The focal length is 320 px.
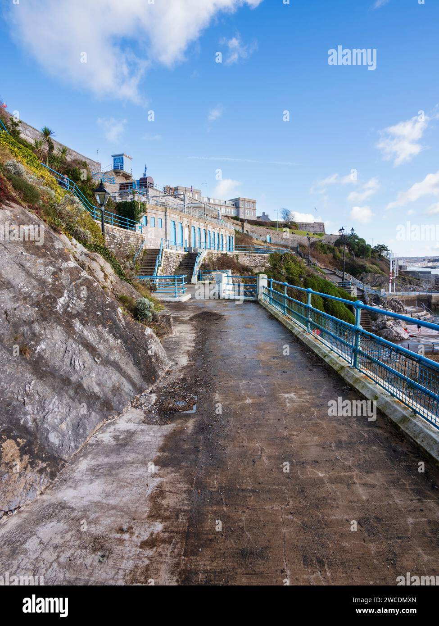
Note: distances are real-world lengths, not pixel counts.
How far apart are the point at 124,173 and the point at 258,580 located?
158 ft

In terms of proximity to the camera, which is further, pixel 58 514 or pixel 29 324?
pixel 29 324

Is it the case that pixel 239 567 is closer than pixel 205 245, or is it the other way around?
pixel 239 567

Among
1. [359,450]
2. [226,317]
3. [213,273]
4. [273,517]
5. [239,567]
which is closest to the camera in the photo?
[239,567]

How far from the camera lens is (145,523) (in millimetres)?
2854

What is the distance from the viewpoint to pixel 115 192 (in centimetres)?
2862

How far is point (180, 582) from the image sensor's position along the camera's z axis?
233cm

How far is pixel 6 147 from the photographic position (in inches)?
452

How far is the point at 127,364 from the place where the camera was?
18.4ft

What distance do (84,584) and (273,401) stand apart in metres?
3.46

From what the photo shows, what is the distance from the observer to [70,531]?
9.13 feet

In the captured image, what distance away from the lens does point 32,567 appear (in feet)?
8.12

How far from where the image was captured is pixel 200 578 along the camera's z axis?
2.36m

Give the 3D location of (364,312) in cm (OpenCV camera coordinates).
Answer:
(1812, -8, 4038)

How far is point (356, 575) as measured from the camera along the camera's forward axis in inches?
92.5

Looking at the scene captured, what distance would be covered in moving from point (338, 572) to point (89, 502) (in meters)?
2.25

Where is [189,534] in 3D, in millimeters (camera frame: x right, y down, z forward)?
(-251, 1868, 2736)

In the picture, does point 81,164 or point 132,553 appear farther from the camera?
point 81,164

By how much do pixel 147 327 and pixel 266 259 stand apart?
37078 mm

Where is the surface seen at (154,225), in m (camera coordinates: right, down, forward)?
(-5.69, -7.65, 28.47)

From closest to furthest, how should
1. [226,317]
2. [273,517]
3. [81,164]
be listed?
[273,517], [226,317], [81,164]

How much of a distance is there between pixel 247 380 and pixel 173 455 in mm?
2609
